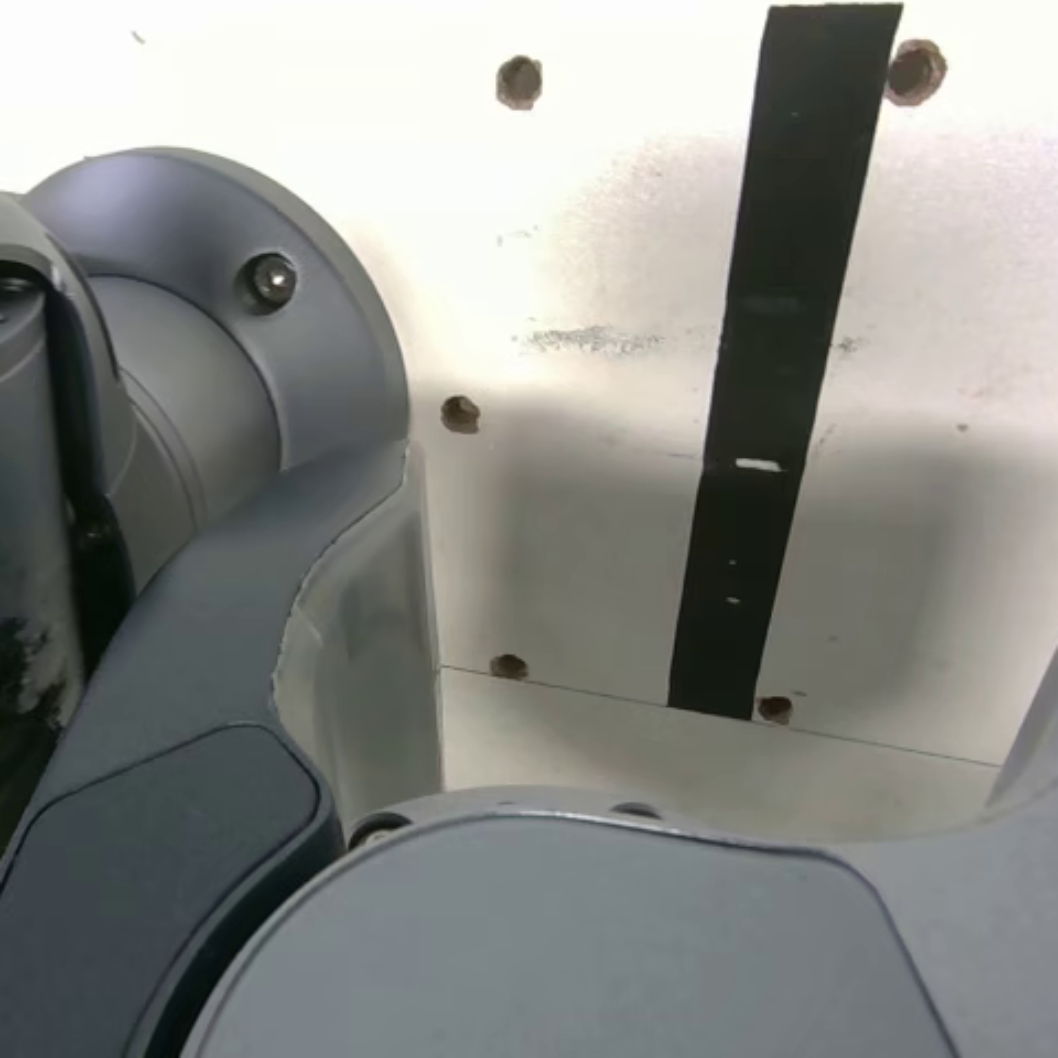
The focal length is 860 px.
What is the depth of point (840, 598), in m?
0.186
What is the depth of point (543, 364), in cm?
17.9
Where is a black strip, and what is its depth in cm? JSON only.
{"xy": [823, 67], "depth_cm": 14.0}
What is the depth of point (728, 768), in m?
0.219
